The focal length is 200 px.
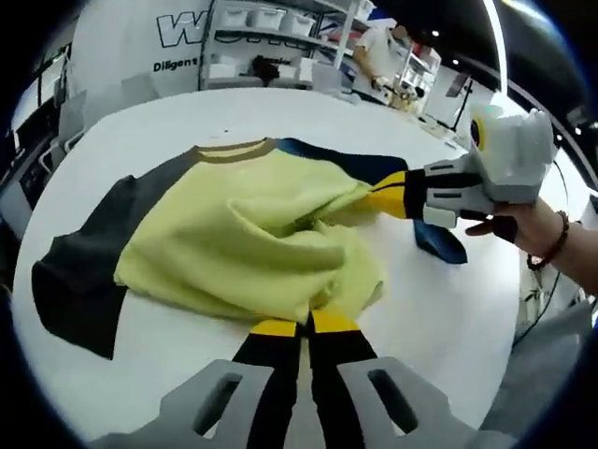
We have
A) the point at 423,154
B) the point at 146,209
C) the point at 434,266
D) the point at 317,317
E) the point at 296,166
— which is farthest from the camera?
the point at 423,154

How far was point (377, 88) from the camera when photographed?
1.07 m

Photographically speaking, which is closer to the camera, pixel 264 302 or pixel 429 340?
pixel 264 302

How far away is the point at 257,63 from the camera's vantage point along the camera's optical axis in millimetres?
1608

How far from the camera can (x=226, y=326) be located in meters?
0.12

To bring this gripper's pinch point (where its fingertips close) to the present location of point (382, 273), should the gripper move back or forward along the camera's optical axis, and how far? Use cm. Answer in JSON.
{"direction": "forward", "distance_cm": 4.9}

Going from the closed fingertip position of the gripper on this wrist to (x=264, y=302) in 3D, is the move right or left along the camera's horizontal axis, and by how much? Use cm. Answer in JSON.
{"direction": "left", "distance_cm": 1.9}

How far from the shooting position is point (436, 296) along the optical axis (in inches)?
6.55

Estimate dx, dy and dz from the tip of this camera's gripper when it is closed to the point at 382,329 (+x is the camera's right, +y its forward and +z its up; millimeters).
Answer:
(67, 10, -34)

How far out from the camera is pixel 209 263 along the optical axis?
0.11 meters

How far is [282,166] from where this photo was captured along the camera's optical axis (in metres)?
0.27

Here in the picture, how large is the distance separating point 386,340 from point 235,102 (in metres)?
0.68

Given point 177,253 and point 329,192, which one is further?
point 329,192

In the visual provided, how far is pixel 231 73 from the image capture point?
1.39 metres

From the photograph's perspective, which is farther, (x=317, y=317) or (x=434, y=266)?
(x=434, y=266)

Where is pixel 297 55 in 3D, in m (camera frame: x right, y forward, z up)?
(-0.078, 2.011, 2.336)

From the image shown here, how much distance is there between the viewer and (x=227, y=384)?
0.159ft

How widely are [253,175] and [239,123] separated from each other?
8.95 inches

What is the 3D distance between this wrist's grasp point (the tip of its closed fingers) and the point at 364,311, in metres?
0.06

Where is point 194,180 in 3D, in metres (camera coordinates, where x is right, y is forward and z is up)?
(-0.133, 0.213, 0.054)

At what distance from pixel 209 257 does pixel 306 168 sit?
0.650 feet

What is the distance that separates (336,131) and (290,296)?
44.5 centimetres

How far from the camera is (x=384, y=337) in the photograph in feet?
0.43

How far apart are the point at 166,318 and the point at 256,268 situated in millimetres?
86

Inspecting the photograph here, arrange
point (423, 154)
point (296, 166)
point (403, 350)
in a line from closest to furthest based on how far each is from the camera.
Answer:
1. point (403, 350)
2. point (296, 166)
3. point (423, 154)

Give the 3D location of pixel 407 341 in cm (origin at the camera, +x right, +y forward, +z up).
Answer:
(8.8, 12.8, -9.9)

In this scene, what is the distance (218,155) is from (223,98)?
18.43 inches
